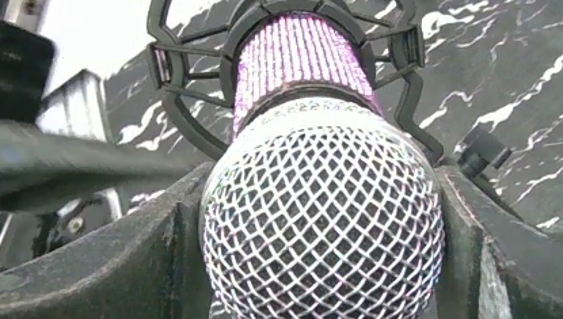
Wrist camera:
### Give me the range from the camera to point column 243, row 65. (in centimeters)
17.1 centimeters

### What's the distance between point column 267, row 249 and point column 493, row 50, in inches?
17.3 inches

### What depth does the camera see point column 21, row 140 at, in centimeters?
15.9 centimeters

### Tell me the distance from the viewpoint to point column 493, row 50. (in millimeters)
486 millimeters

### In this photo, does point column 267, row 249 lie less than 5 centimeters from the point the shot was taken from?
no

